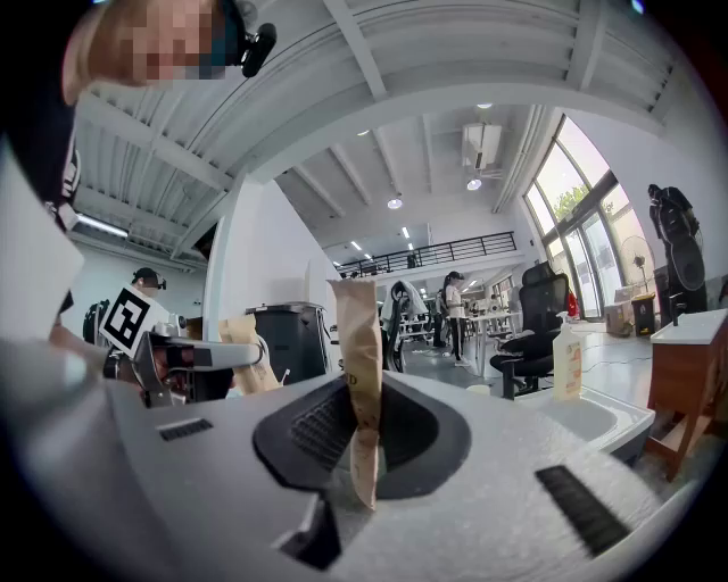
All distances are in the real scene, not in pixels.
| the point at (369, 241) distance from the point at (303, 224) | 4.34 m |
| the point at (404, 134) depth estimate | 3.92 m |
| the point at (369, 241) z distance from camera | 7.57 m |
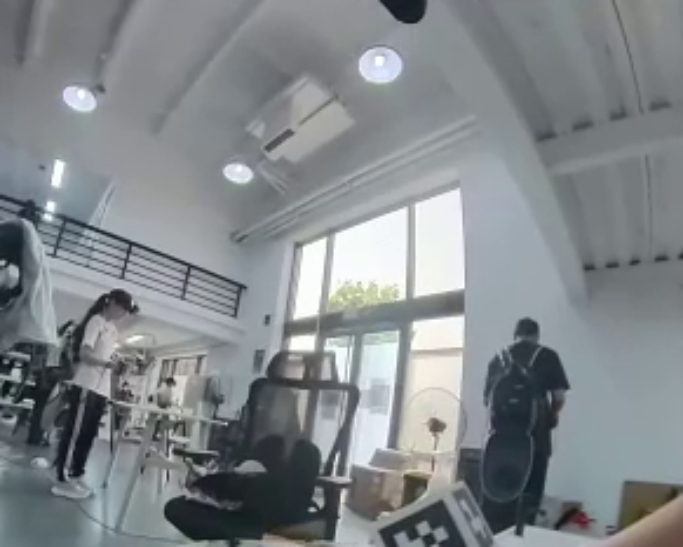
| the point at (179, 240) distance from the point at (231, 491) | 5.82 m |
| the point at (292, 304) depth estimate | 6.19 m |
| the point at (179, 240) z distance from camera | 6.08 m |
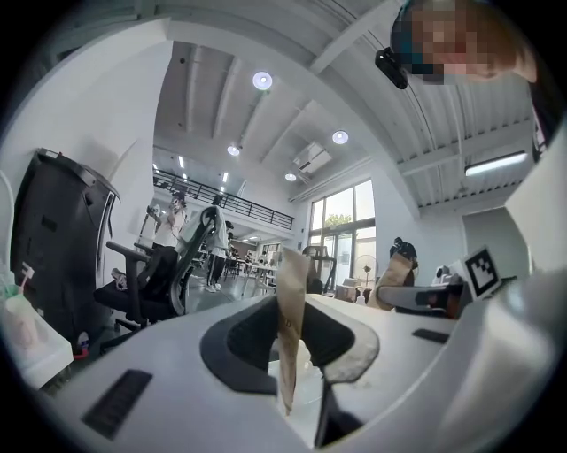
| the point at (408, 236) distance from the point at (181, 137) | 9.27 m |
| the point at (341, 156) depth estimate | 5.01 m |
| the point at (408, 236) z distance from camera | 2.78 m |
